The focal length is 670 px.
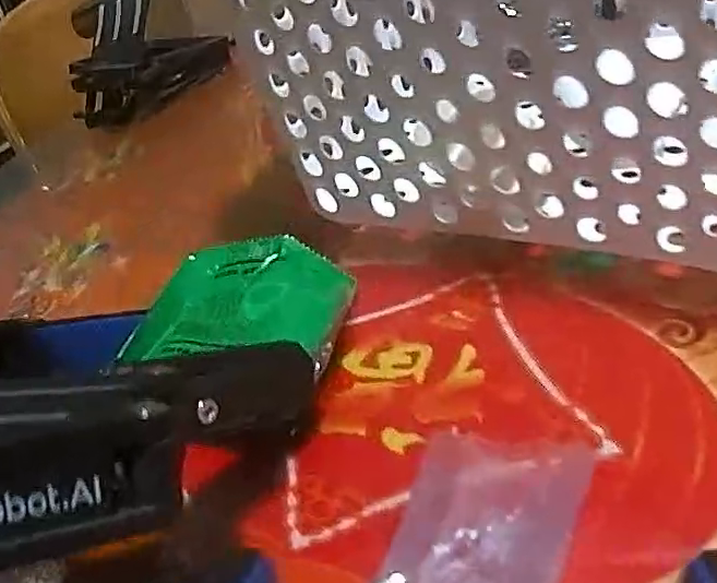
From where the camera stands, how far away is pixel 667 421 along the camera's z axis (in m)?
0.149

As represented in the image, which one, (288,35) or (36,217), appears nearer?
(288,35)

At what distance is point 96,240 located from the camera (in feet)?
1.043

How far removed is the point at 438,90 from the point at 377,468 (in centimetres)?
9.9

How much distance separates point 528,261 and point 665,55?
0.091 m

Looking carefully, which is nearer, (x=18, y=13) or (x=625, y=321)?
(x=625, y=321)

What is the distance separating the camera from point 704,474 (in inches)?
5.29

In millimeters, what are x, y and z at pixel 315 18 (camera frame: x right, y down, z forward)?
(-14, -75, 174)

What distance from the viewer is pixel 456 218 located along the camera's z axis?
0.205m

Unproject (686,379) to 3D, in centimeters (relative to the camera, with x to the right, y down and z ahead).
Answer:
(8.4, 2.1, 15.7)

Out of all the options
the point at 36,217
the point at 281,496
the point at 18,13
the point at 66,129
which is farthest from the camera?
the point at 18,13

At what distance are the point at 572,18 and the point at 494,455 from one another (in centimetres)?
10.5

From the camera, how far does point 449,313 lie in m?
0.201

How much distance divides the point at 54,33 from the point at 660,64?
0.705 m

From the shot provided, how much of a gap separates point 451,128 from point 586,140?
0.120 ft

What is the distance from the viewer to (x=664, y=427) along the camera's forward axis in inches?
5.83

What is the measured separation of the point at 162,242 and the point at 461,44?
0.177m

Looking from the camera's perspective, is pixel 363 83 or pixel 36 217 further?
pixel 36 217

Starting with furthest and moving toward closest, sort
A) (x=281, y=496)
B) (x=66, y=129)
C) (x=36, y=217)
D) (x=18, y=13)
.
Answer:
(x=18, y=13)
(x=66, y=129)
(x=36, y=217)
(x=281, y=496)

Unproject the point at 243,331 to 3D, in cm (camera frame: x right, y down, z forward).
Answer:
(-2.8, 0.9, 16.5)

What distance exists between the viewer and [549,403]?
0.538 feet

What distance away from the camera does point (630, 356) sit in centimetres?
16.8

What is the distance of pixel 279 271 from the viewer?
0.578ft
